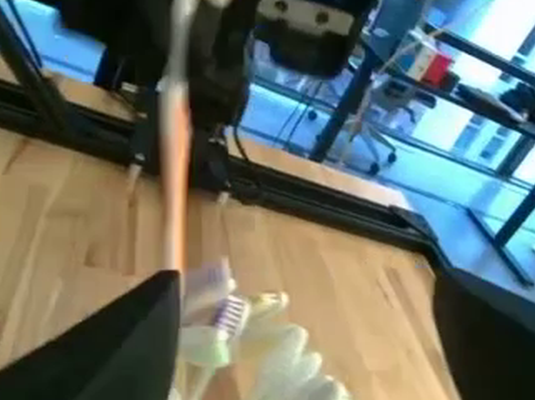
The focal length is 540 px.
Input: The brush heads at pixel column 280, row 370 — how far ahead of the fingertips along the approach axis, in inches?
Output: 3.5
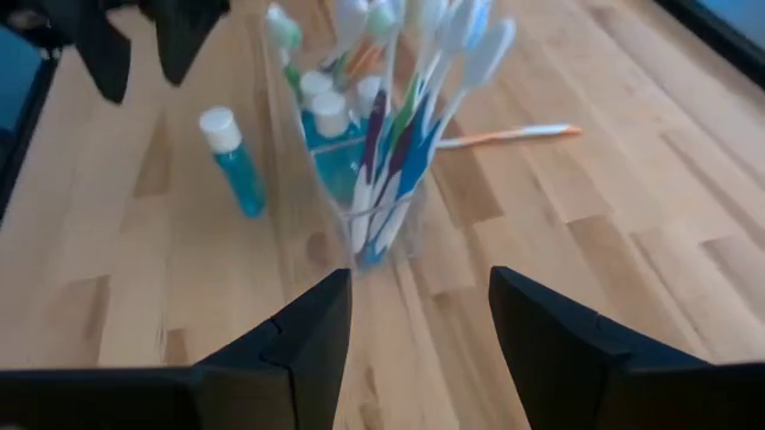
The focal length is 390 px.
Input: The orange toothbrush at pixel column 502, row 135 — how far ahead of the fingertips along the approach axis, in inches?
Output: 10.6
